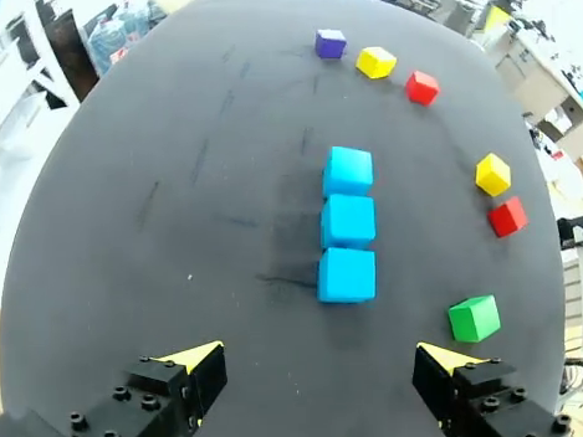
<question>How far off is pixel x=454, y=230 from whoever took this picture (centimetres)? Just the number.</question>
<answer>20.8</answer>
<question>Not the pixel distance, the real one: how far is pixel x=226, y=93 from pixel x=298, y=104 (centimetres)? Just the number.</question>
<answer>7.6</answer>
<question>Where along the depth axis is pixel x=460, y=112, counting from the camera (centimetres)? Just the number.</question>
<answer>28.6</answer>
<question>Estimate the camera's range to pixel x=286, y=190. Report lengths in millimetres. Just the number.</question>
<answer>206</answer>
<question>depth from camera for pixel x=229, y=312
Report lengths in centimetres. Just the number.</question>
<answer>16.6</answer>
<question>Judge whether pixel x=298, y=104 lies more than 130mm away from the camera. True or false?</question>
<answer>true</answer>
